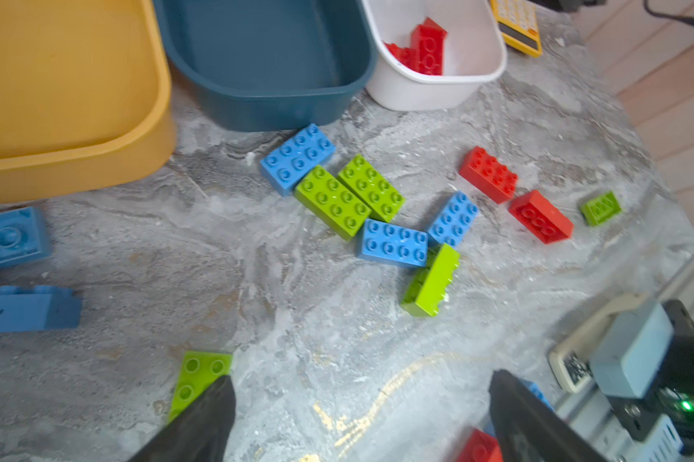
**Question:** Suppose the robot is aiming for the green brick at <322, 192> but is positioned above the red lego at <483, 171> by mistake. To fix this, should it move left or right? Answer in JSON.
**Answer:** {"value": "left"}

**Question:** To line the green brick at <322, 192> up horizontally with the red lego at <483, 171> in the image, which way should it slide, left or right? Answer in JSON.
**Answer:** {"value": "right"}

